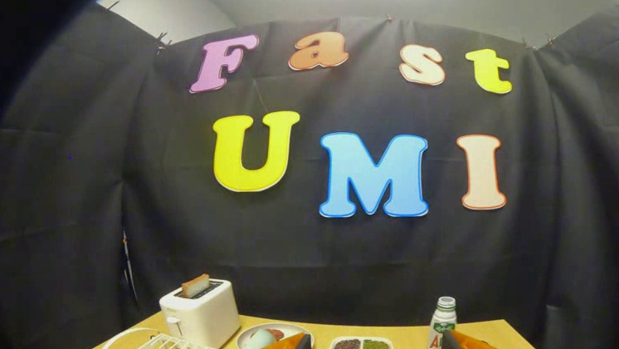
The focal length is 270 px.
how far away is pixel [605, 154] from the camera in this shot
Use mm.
~491 millimetres
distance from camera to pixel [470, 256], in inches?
~29.4 inches
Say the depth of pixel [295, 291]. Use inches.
~30.8 inches
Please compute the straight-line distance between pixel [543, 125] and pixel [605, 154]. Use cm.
~31.1 centimetres
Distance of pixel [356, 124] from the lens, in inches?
~35.1 inches
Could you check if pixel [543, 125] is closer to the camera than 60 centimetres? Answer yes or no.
No
